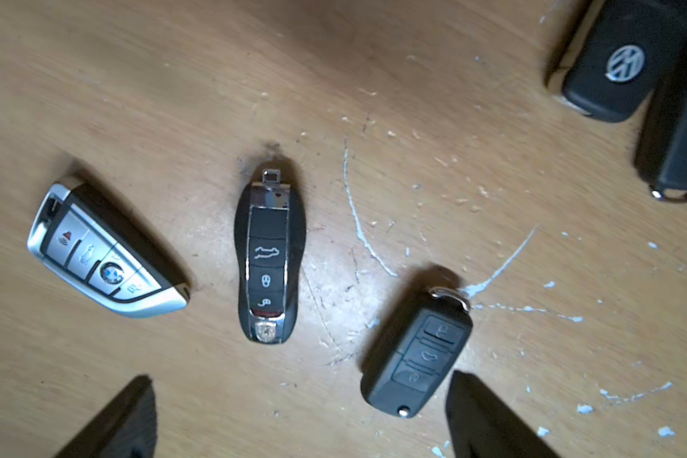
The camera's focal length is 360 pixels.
To be in line with the black car key at column 424, row 336, the fingertips should slide 6.0 cm right.
Ignoring sideways offset, the black car key at column 424, row 336 is ahead of the fingertips along the gripper's axis by 5.9 cm.
